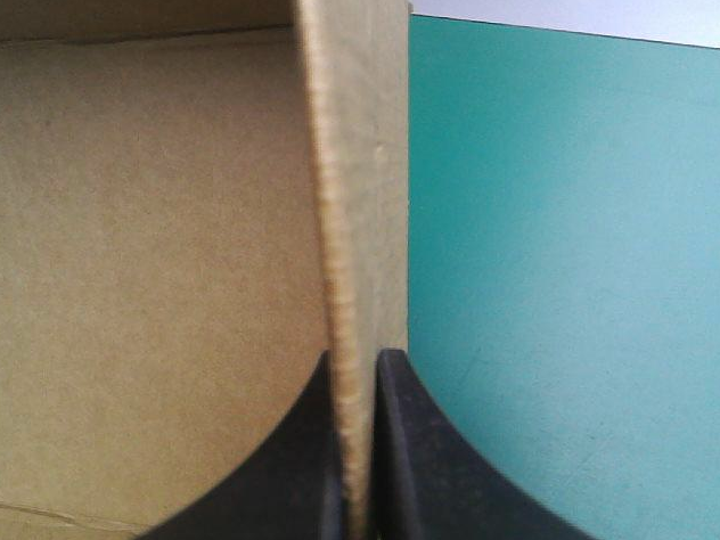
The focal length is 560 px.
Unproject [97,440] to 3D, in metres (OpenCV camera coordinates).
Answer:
(-0.092, 0.059, 0.201)

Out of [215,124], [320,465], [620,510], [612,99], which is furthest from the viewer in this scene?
[612,99]

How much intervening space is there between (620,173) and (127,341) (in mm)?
349

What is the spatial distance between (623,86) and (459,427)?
0.290 m

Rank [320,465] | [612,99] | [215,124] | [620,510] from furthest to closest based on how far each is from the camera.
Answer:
[612,99] > [620,510] > [215,124] > [320,465]

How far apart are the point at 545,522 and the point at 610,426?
0.302m

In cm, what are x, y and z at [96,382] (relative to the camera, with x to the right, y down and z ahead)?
(-9.1, 3.9, 19.7)

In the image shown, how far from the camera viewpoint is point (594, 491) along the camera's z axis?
32.1 centimetres

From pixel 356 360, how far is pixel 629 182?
37.0cm

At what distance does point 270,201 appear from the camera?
0.551 feet

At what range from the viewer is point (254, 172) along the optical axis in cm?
16.7

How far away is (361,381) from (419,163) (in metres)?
0.378

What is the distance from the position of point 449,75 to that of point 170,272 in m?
0.375

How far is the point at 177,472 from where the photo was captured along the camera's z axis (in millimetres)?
196

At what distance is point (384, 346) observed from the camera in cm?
11.6

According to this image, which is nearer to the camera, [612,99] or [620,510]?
[620,510]

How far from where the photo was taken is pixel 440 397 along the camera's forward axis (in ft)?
1.199

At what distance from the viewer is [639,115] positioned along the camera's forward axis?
0.418 meters

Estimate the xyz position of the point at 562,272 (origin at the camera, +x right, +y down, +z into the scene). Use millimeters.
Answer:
(135, 2, 380)

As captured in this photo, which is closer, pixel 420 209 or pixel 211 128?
pixel 211 128

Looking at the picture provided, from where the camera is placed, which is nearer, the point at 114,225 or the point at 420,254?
the point at 114,225

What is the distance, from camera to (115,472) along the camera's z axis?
202 millimetres

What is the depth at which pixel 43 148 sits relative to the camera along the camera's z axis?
0.606ft
